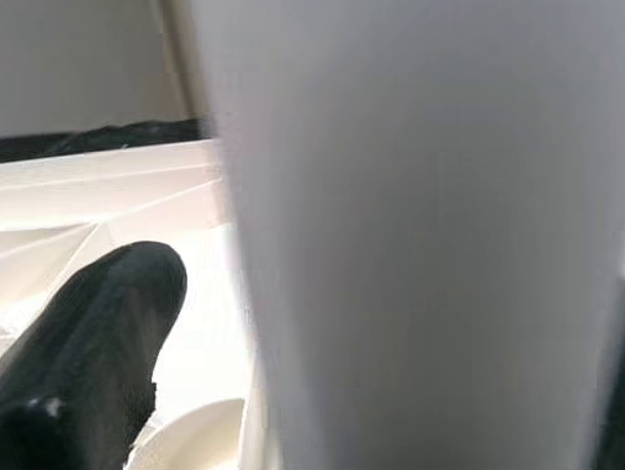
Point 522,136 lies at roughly 2 inches from the camera.
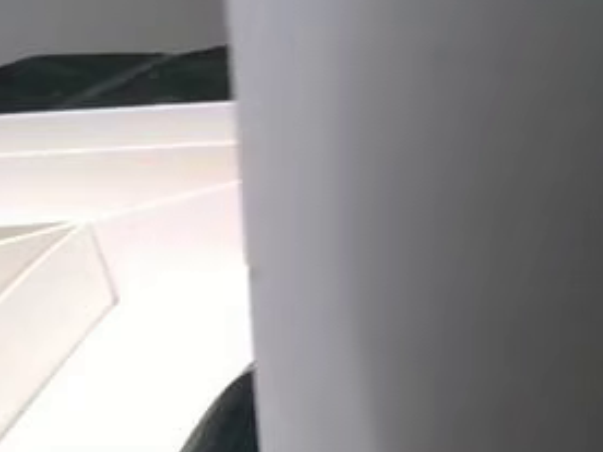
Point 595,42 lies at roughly 2 inches from the camera.
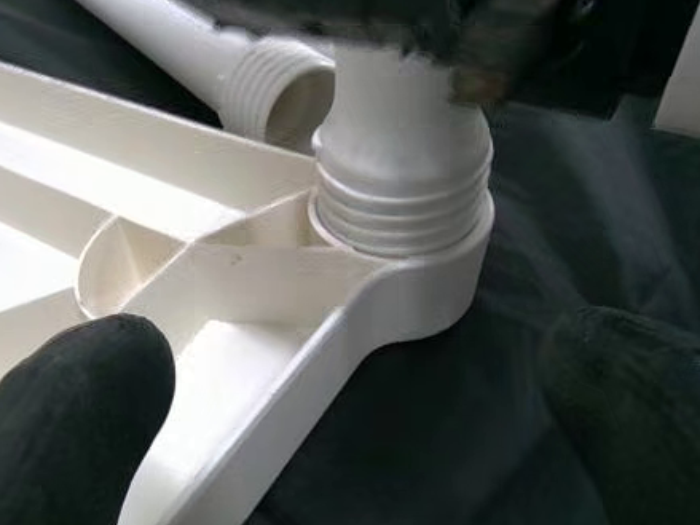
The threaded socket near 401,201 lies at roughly 7 inches from the camera.
